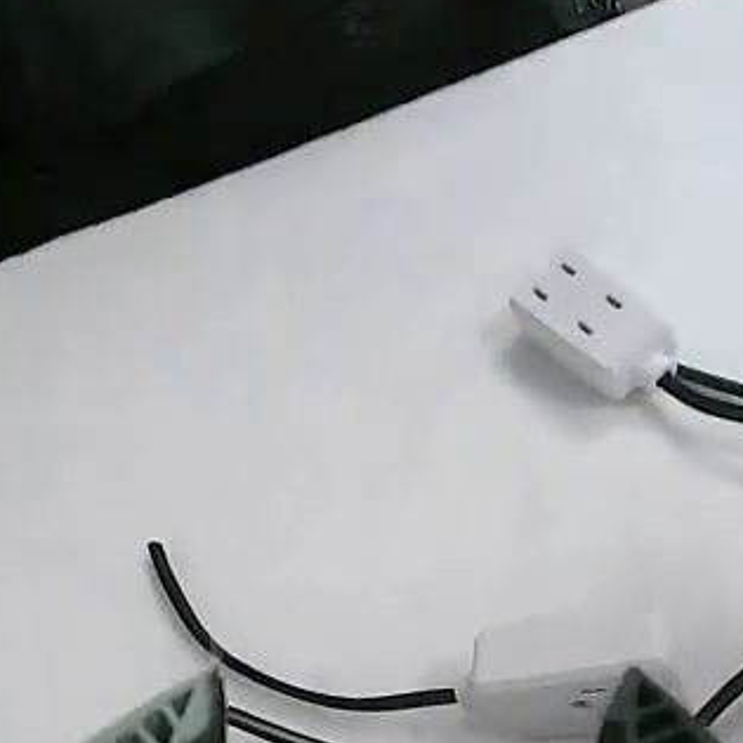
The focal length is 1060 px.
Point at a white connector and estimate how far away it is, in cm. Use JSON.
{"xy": [576, 310], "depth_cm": 33.3}
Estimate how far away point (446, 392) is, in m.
0.36
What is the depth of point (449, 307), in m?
0.38
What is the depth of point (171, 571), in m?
0.34
